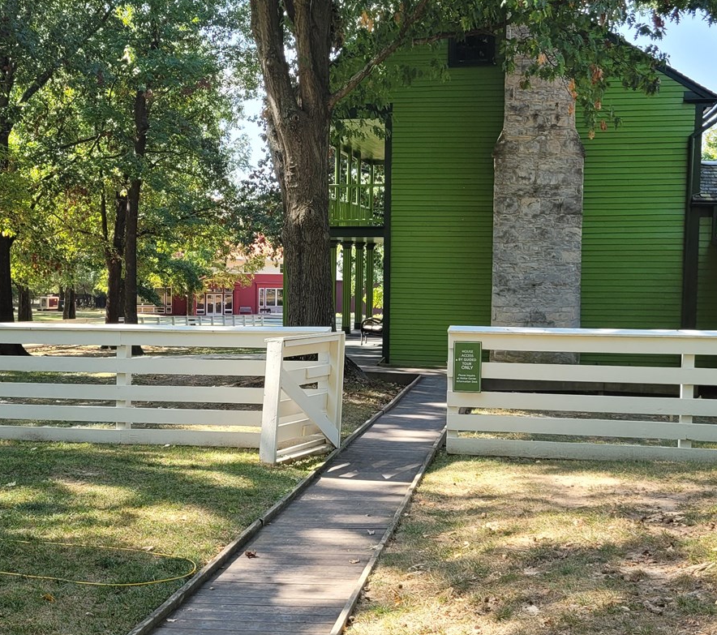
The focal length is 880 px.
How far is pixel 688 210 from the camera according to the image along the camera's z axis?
17334 millimetres

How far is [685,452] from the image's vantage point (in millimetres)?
8981

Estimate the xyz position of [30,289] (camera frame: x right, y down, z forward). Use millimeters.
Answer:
(-16748, -1401, 44668)

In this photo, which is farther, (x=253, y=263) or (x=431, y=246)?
(x=253, y=263)

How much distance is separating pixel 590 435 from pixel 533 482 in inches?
48.2

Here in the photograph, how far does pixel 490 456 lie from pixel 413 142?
10887mm

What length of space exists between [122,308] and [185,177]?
4.88 metres

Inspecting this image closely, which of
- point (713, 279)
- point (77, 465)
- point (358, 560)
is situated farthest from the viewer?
point (713, 279)

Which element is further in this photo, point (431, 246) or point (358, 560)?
point (431, 246)

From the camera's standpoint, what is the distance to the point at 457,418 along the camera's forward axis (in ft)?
30.6

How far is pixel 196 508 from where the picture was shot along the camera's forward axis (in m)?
6.85

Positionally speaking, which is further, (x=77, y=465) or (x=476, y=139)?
(x=476, y=139)

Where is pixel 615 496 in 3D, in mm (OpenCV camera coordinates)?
(2154, 1505, 7331)

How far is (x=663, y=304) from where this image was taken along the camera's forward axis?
17586 mm

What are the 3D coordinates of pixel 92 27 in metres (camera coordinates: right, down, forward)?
(-6.33, -6.91, 20.95)

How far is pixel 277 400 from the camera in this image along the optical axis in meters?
8.48

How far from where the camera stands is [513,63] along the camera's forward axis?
12995mm

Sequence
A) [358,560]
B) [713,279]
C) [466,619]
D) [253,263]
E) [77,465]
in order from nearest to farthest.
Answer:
[466,619]
[358,560]
[77,465]
[713,279]
[253,263]

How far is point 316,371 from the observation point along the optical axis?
367 inches

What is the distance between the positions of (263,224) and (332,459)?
1521 centimetres

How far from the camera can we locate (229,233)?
24295mm

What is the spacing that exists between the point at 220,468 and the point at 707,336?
5011 mm

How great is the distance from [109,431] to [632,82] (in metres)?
8.58
